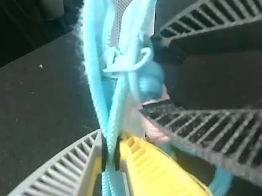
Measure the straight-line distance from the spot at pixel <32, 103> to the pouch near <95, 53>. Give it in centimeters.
30.4 cm
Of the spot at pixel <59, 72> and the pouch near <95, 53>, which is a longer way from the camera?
the spot at pixel <59, 72>
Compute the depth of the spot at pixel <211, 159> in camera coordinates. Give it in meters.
0.097 m
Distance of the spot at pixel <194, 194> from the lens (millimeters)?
95 mm
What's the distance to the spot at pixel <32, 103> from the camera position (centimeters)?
41.0 cm
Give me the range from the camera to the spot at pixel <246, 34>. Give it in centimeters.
11.1 cm
